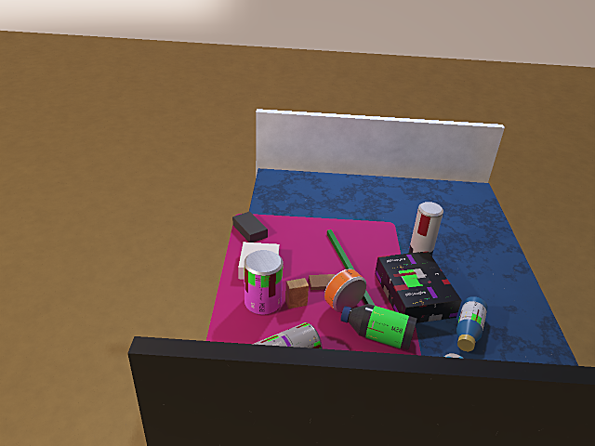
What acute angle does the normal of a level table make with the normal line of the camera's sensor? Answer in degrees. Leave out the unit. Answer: 55
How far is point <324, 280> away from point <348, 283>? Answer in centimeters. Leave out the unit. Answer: 11.7
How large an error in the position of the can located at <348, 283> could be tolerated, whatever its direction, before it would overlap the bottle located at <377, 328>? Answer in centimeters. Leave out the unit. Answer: 1.2
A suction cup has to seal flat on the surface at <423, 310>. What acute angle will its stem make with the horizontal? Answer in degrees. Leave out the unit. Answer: 0
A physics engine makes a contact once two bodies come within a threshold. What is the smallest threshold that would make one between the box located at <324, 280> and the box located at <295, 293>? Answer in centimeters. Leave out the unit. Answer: 2.7
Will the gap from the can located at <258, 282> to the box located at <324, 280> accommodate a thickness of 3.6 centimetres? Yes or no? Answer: yes
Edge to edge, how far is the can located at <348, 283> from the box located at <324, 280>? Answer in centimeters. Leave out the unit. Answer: 2.9
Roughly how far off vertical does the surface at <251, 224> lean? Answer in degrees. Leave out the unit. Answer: 90
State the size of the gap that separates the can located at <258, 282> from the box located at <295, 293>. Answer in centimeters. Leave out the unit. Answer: 0.8
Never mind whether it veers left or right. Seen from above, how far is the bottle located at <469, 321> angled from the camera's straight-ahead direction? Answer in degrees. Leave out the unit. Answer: 22
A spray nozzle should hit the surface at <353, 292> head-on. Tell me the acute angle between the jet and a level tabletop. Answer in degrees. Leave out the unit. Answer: 0
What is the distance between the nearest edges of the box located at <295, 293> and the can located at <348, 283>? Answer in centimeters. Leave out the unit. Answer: 3.3
